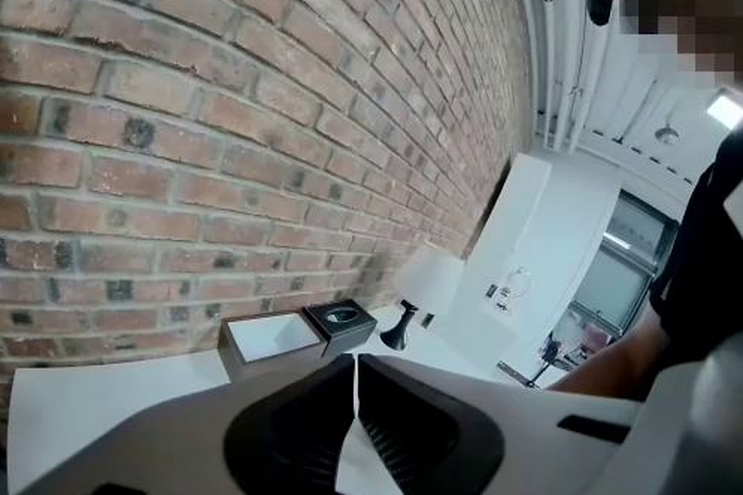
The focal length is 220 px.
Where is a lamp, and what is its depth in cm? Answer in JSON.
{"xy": [427, 281], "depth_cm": 62.7}
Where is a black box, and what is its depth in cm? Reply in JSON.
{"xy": [346, 325], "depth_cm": 57.5}
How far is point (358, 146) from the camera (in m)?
0.47
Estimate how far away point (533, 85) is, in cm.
134.6
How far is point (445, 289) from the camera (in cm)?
63.3
